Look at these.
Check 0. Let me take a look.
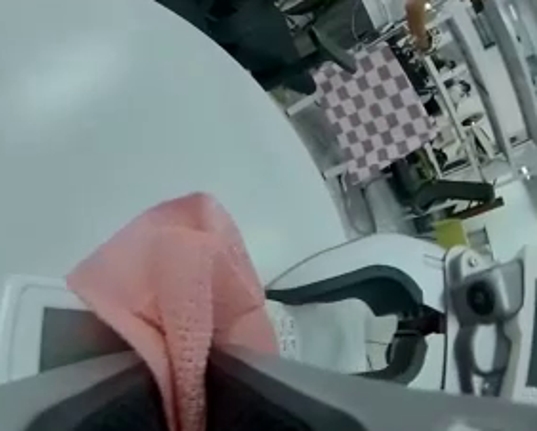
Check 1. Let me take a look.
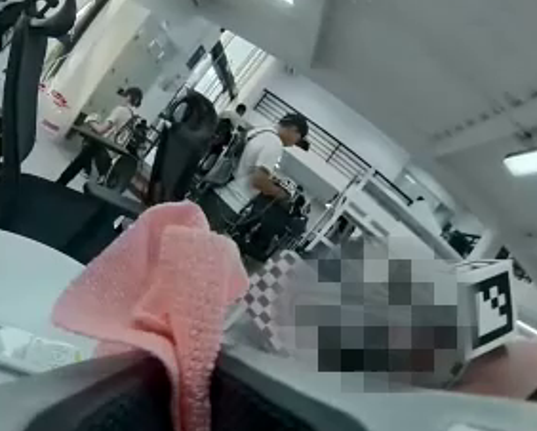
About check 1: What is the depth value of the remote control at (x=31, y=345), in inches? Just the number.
9.4
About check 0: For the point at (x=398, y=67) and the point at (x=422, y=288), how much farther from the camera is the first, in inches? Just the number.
58.9
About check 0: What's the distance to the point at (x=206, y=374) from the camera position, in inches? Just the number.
3.6
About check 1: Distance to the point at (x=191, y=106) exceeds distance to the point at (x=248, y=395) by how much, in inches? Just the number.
38.7
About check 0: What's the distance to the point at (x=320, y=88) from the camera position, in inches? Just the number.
73.2
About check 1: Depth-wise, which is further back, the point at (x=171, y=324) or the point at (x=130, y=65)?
point at (x=130, y=65)
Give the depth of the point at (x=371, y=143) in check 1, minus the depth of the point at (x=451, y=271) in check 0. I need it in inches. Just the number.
163.1
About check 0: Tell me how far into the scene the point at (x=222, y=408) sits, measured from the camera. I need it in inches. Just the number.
3.5
